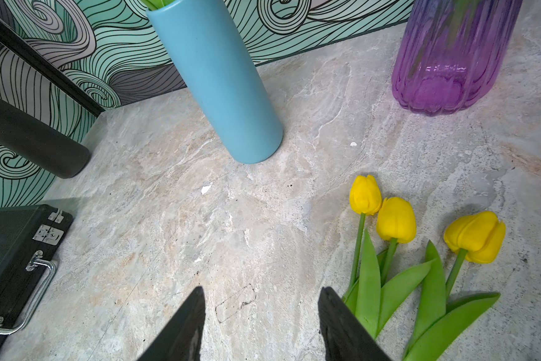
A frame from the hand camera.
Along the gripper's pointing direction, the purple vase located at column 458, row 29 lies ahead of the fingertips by 188 mm.
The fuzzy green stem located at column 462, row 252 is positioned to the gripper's right.
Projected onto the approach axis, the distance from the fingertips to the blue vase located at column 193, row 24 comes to 182 mm.
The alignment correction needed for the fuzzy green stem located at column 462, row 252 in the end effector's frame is 185 mm to the right and 53 mm down.
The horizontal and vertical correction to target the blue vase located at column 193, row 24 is 67 mm to the left and 124 mm up.
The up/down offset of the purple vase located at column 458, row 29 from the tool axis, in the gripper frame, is 121 mm up.
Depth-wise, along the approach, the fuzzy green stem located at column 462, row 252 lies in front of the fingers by 82 mm.
